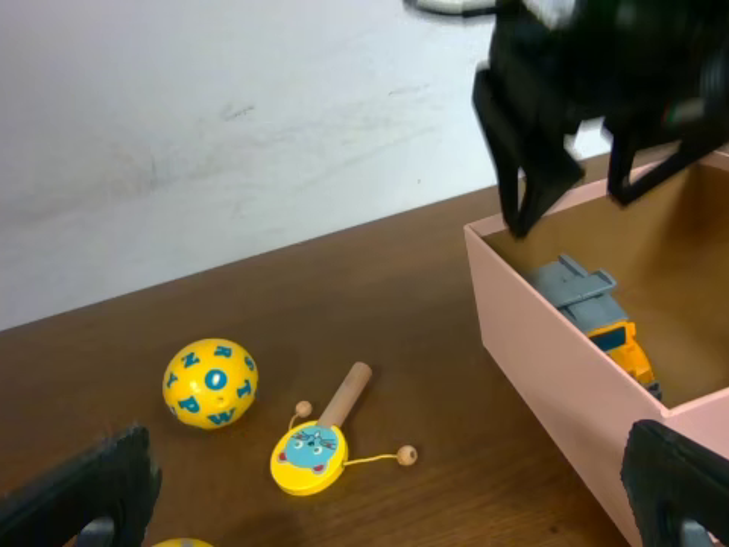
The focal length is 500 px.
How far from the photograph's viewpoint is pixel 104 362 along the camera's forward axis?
0.498 meters

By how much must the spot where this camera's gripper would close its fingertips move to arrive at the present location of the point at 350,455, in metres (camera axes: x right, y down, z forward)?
(-0.014, 0.082, 0.222)

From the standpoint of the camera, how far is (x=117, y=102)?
1.748 feet

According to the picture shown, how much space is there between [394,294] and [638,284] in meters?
0.211

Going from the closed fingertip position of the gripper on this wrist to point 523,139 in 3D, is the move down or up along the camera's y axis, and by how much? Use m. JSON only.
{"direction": "up", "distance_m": 0.090}

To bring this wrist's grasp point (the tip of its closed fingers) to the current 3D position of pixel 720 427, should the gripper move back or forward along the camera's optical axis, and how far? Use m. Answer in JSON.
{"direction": "forward", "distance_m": 0.073}

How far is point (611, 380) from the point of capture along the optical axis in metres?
0.191

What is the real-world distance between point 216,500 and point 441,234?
349mm

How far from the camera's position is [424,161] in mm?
606

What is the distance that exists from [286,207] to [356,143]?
0.375 feet

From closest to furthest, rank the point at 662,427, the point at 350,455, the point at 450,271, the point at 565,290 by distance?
the point at 662,427 → the point at 565,290 → the point at 350,455 → the point at 450,271

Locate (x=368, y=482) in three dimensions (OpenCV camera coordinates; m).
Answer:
(0.003, 0.125, 0.295)

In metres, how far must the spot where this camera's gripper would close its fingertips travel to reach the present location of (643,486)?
0.047

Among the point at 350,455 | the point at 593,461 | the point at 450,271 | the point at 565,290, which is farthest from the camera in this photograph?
the point at 450,271

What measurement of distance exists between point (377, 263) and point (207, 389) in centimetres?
24.5

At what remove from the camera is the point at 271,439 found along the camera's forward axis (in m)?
0.348

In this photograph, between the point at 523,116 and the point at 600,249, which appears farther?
the point at 600,249

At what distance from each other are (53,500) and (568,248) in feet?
1.106

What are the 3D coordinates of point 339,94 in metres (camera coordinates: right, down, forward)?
(-0.027, -0.201, 0.559)

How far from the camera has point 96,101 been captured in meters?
0.529

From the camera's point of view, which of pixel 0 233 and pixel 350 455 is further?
pixel 0 233

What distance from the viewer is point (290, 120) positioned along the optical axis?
1.851ft

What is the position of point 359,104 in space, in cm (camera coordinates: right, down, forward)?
(-0.5, -19.4, 56.6)

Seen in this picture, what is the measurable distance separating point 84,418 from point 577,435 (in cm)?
39.0

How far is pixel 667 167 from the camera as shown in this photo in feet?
0.797

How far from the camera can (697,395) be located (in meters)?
0.280

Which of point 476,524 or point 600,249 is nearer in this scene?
point 476,524
